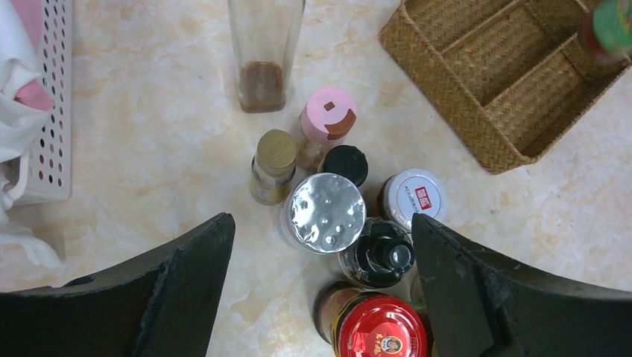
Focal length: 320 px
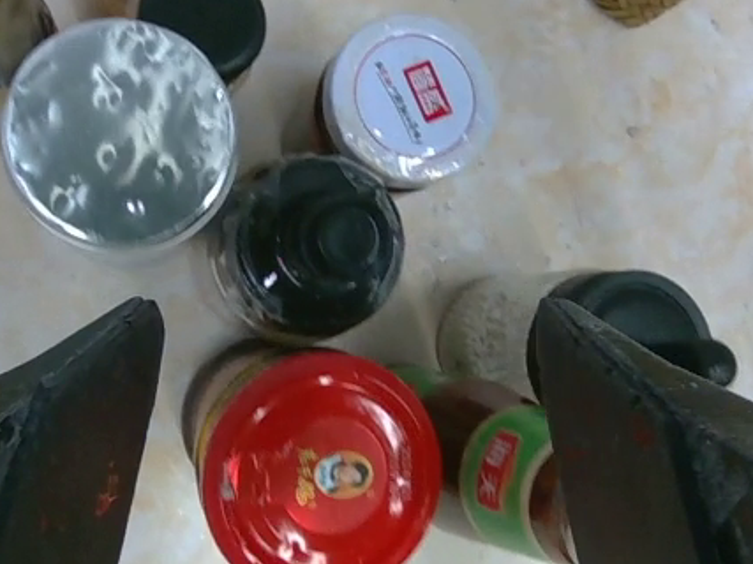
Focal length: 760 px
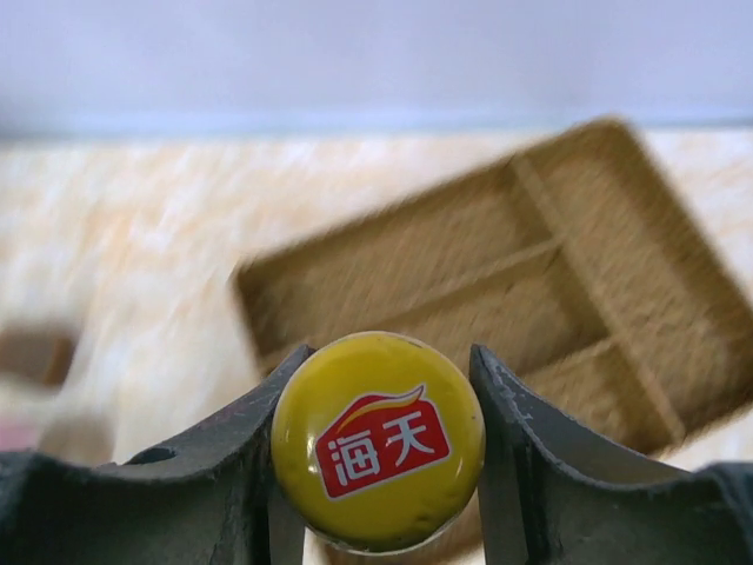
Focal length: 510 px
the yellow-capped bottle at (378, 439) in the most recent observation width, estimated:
3.7 centimeters.
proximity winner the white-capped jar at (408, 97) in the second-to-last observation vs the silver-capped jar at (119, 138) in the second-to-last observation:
The silver-capped jar.
